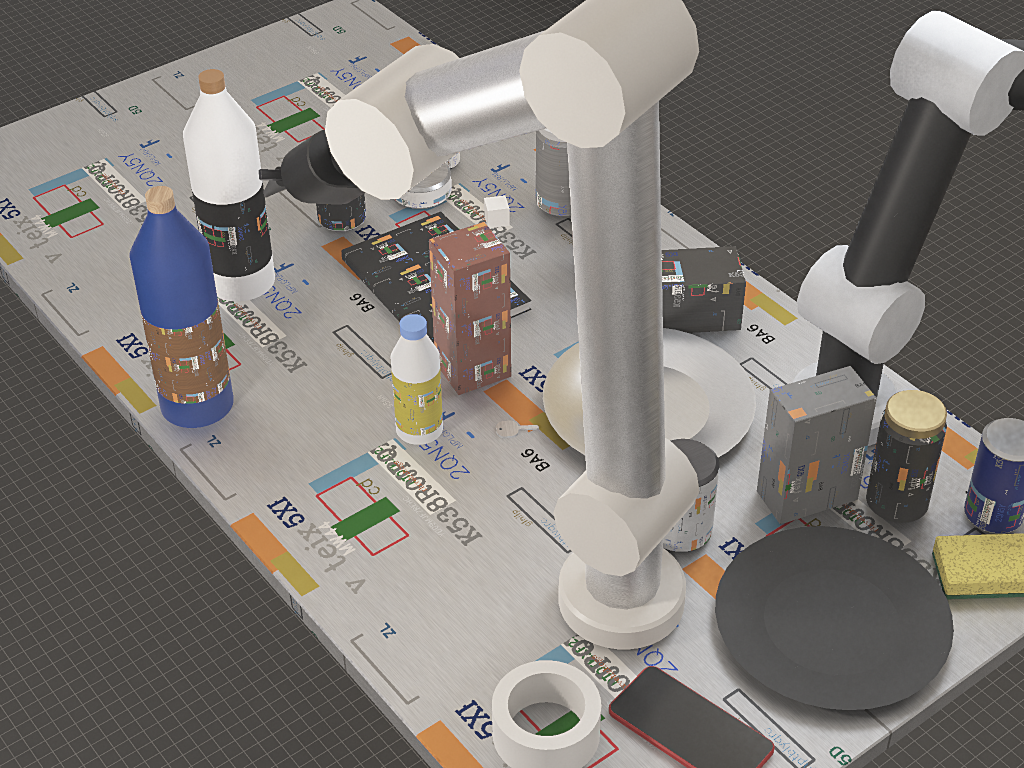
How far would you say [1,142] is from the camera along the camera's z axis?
8.111 feet

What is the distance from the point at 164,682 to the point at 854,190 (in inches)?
71.46

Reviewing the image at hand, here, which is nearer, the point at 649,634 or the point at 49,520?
the point at 649,634

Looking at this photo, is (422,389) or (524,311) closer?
(422,389)

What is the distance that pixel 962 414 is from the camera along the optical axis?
10.312 feet

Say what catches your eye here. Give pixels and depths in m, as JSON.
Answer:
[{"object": "plate", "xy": [834, 618], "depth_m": 1.811}]

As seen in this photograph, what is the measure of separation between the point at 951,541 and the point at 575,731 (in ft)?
1.61

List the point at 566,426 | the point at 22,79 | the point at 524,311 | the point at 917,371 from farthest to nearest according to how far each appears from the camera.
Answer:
the point at 22,79 > the point at 917,371 > the point at 524,311 > the point at 566,426

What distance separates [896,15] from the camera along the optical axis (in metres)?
4.17

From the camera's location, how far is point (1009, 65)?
5.773ft

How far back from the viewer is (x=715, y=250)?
215.1 cm

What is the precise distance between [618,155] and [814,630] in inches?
24.86

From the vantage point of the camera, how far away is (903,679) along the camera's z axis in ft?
5.71

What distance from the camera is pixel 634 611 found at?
1.78 meters

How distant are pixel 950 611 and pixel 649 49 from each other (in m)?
0.76

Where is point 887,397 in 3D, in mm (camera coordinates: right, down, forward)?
(441, 16, 2015)

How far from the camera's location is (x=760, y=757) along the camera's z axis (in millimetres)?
1679

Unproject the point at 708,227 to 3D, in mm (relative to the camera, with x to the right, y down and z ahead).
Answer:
(408, -325, 3558)
